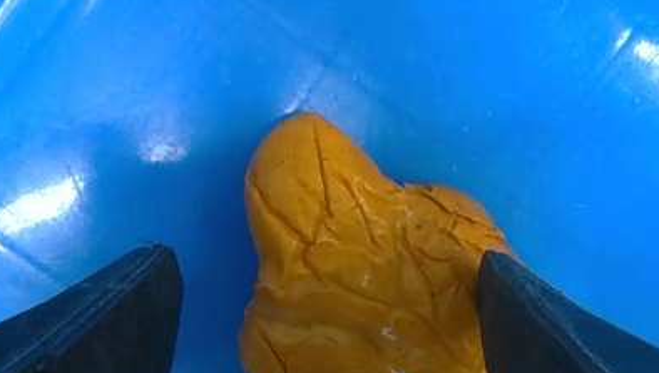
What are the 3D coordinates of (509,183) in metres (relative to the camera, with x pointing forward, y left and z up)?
(0.174, -0.043, 0.001)

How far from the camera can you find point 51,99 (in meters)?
0.16

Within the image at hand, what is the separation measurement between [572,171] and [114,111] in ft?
0.36

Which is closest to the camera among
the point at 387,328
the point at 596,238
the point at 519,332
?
the point at 519,332

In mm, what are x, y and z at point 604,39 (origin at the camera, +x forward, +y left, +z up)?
(173, -67, 36)

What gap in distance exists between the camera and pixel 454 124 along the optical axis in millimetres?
171

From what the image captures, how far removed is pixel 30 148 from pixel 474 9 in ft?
0.34

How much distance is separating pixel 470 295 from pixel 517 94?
0.06 meters

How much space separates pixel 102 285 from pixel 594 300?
12.0 cm

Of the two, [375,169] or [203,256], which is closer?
[375,169]

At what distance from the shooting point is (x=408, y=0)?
0.17 metres

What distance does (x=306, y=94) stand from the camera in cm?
16.6

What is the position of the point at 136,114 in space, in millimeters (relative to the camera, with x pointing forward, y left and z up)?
(161, 43, 16)

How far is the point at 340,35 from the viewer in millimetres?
166

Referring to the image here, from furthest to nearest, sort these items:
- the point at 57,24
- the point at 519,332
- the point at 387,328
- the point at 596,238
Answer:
1. the point at 596,238
2. the point at 57,24
3. the point at 387,328
4. the point at 519,332

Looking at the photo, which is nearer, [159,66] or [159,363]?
[159,363]

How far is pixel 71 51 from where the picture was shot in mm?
158

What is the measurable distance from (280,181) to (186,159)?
0.03m

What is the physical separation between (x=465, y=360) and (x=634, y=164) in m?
0.07

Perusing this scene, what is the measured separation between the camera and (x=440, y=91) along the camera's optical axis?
17.0 cm

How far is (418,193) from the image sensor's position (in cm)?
14.3

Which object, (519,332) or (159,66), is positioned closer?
(519,332)

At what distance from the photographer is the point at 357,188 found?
0.14 m
